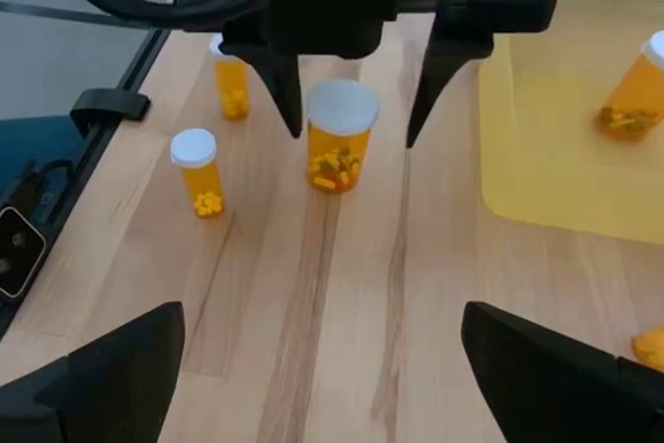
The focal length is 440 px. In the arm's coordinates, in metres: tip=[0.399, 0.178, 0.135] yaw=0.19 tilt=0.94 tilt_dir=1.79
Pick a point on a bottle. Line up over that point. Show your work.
Bottle: pixel (193, 141)
Spot straight below the gripper: (308, 427)
Error right in the image: about -0.065 m
Error up in the image: about 0.144 m
Image right, in the arm's axes = (cos(yaw), sin(yaw)) = (cos(0.19), sin(0.19)) = (0.982, 0.189)
Image up, in the arm's axes = (-sin(yaw), cos(yaw)) = (-0.189, 0.982)
Move = error right * image right + error up * image up = -0.065 * (0.982, 0.189) + 0.144 * (-0.189, 0.982) = (-0.091, 0.129) m
Goal = tip + move = (0.399, 0.178) + (-0.091, 0.129) = (0.308, 0.307) m
Distance to move = sqrt((-0.091)^2 + 0.129^2) = 0.158 m
Lined up before the move (within 0.02 m)? 0.158 >= 0.02, so no
